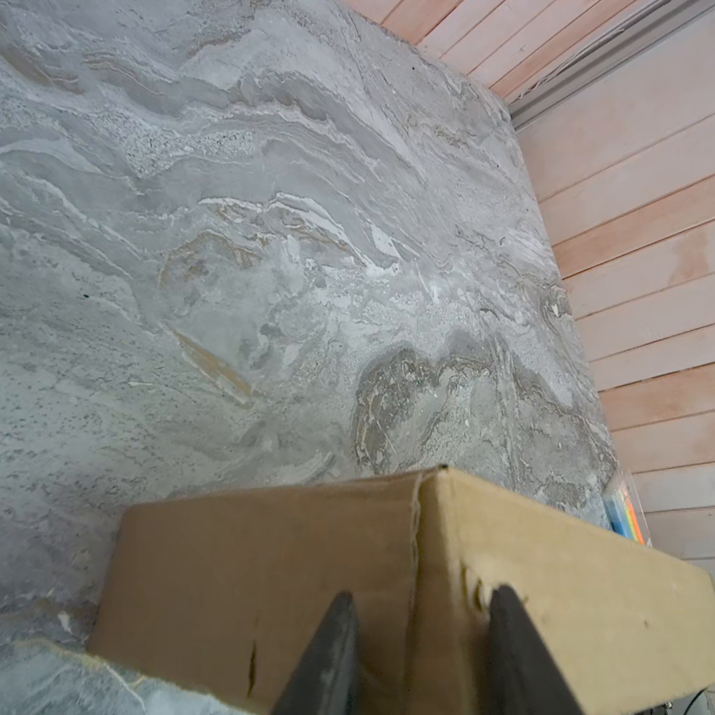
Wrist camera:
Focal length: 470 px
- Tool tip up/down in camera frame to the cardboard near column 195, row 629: down
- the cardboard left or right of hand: left
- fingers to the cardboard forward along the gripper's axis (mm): 28
